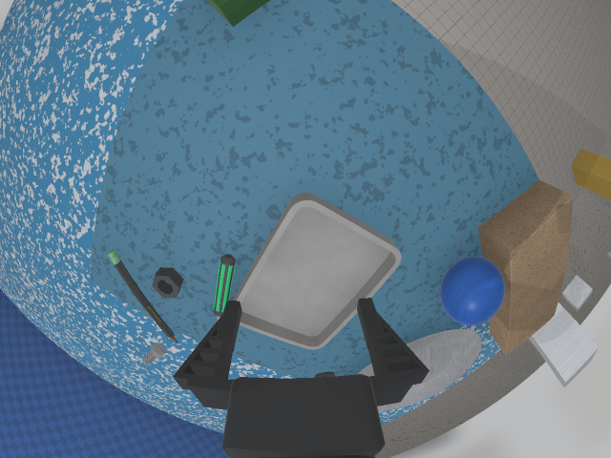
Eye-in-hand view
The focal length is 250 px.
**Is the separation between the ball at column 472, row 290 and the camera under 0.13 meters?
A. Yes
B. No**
B

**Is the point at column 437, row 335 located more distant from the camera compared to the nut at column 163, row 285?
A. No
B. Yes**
B

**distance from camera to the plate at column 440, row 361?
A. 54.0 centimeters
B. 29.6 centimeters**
B

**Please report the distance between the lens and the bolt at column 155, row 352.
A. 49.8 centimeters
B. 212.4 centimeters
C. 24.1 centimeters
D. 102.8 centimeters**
C

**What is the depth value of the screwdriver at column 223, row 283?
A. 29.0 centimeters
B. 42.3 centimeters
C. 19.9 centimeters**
C

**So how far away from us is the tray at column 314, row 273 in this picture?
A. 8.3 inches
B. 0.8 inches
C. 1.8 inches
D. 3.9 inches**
A

